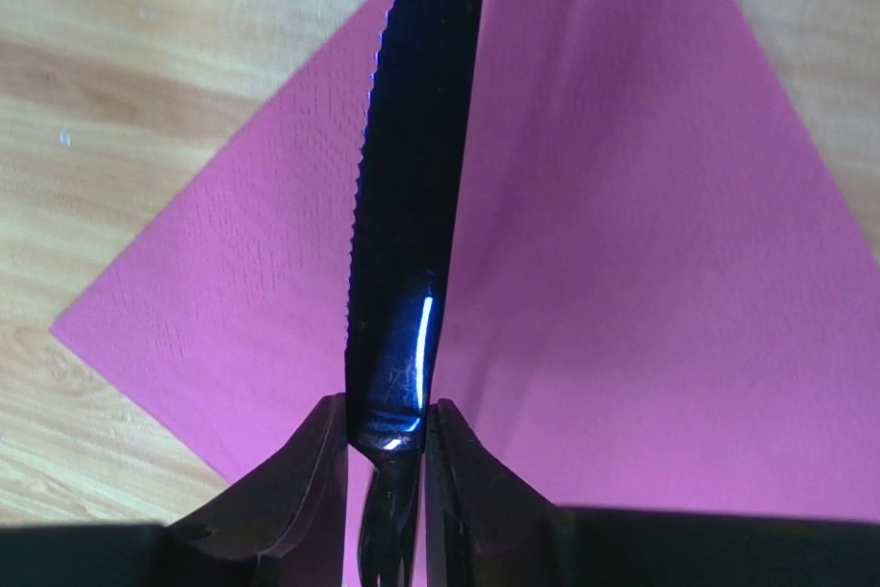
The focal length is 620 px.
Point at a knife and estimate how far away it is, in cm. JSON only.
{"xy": [426, 56], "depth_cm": 10.0}
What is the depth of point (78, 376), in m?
0.219
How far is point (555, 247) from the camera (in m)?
0.141
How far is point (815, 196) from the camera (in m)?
0.120
